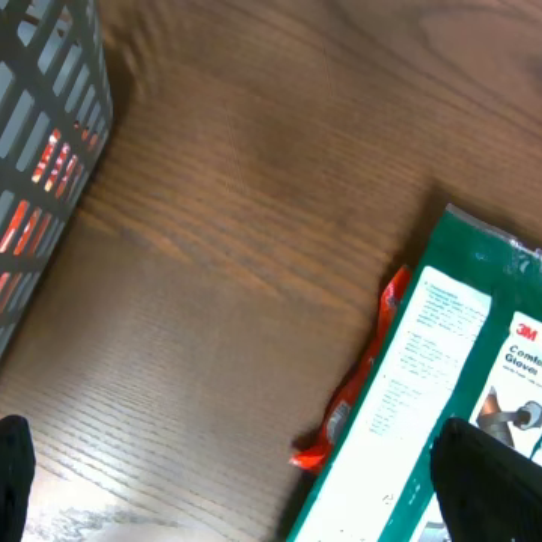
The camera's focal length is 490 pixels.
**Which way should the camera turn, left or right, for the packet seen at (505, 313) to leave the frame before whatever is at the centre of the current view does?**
left

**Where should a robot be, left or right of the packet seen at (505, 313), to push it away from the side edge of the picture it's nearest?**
right

